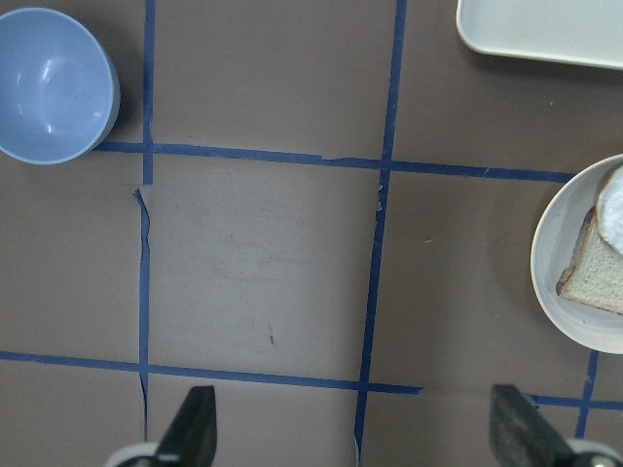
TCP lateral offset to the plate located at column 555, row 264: right 9 in
